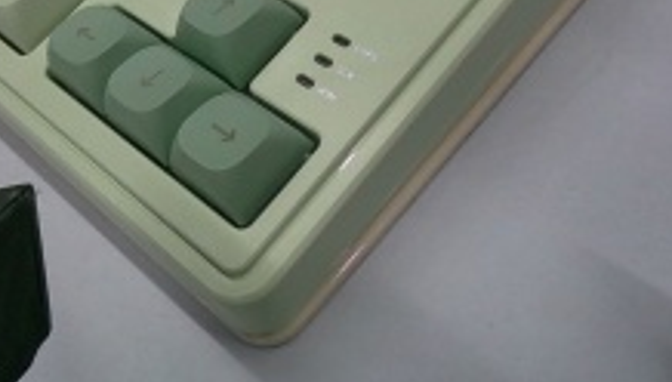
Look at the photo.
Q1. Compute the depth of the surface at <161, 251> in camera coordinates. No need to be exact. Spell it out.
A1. eleven centimetres

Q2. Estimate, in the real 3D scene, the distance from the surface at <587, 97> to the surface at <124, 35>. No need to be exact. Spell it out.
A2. nine centimetres

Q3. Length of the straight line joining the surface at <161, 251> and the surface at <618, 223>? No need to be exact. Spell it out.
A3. eight centimetres

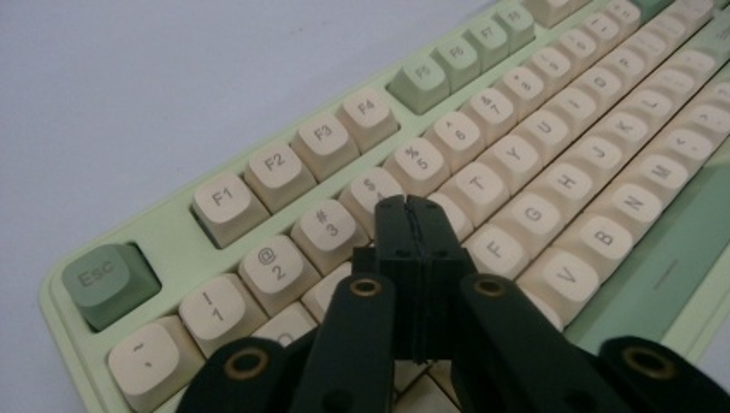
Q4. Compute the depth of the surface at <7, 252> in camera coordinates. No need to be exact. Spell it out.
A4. fifteen centimetres

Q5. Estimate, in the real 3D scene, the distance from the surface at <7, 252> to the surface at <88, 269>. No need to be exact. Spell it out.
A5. eight centimetres

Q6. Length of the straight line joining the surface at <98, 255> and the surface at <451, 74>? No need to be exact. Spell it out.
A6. thirteen centimetres

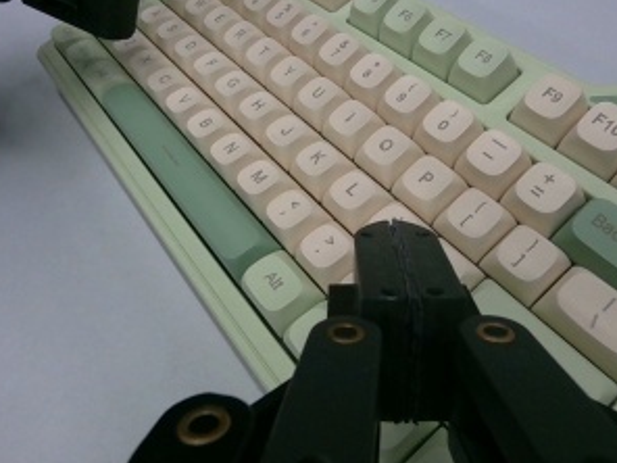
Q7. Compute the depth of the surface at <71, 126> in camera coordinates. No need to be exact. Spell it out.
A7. twenty-five centimetres

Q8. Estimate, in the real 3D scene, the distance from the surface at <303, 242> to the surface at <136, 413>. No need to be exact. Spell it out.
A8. eight centimetres

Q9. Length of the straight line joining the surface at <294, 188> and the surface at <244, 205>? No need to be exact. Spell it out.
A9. two centimetres

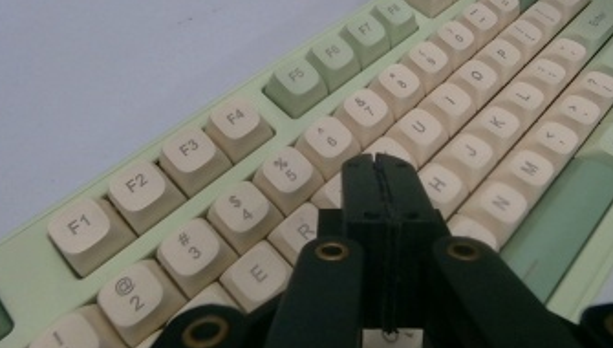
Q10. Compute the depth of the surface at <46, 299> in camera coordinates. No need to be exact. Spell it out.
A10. twelve centimetres

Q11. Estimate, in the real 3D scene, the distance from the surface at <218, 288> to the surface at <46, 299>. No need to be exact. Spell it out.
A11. five centimetres

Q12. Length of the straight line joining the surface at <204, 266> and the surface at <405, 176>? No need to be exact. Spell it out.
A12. six centimetres

